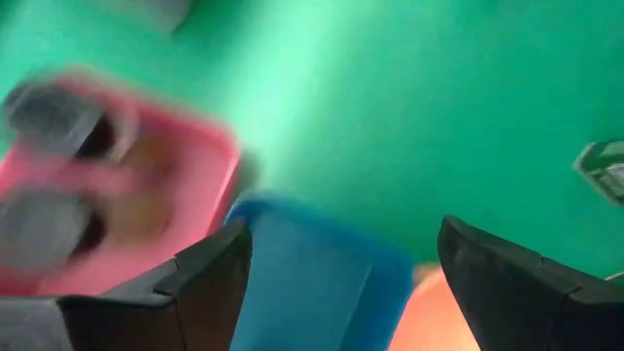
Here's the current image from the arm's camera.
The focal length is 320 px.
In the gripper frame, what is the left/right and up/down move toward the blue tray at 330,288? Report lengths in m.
Right by 0.002 m; down by 0.120 m.

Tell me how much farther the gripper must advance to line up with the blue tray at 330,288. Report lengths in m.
0.120 m.

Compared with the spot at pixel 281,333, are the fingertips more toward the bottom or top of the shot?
Top.

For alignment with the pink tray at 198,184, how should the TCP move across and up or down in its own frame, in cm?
Left by 10.6 cm; down by 3.8 cm.

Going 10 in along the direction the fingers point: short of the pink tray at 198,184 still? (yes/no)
No.

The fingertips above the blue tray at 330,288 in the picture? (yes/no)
Yes.

